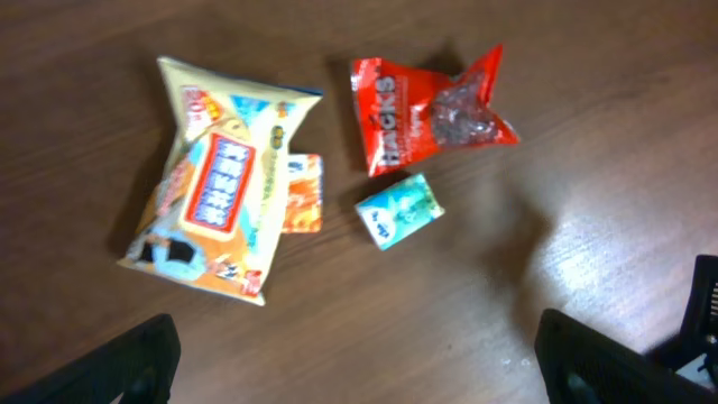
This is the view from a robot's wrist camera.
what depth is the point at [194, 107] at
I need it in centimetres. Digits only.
30.7
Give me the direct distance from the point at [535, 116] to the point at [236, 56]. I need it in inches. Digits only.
13.1
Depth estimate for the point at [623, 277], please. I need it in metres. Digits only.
0.449
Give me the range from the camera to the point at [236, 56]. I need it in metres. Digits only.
0.357
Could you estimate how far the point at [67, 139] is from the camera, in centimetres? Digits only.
33.3
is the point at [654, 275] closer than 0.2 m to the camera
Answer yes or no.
no
